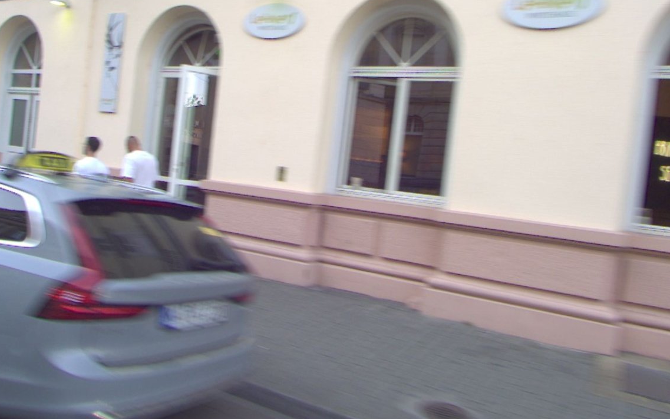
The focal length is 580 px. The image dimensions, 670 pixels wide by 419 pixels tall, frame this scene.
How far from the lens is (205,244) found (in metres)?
3.58

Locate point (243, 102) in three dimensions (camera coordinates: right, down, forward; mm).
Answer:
(-1316, -1472, 8240)

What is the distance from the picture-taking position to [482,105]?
22.3 ft

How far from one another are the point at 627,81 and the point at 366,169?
12.7 metres

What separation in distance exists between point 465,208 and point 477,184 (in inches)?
11.6

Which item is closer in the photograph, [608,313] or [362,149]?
[608,313]

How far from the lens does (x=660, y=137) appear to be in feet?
37.1

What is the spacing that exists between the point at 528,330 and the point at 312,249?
2888mm

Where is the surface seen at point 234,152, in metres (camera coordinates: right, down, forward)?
(-1.45, -0.79, 8.28)

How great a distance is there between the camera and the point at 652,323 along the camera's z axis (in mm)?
6207

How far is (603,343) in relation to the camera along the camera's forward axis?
20.0 feet

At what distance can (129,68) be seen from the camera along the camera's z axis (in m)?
9.26

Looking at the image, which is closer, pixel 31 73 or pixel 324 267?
pixel 324 267

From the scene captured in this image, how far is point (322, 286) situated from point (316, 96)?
2.44 meters

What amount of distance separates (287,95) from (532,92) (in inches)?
124

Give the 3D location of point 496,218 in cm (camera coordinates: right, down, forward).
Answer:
(178, 9, 664)

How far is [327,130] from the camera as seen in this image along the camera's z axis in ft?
25.9

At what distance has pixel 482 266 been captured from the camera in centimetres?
671

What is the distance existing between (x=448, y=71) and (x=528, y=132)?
4.54 ft

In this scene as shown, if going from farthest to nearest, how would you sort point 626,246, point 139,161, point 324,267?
point 324,267
point 139,161
point 626,246

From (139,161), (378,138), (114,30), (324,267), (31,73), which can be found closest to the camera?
(139,161)

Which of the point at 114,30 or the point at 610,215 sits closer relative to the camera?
the point at 610,215

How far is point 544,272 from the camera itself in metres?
6.43
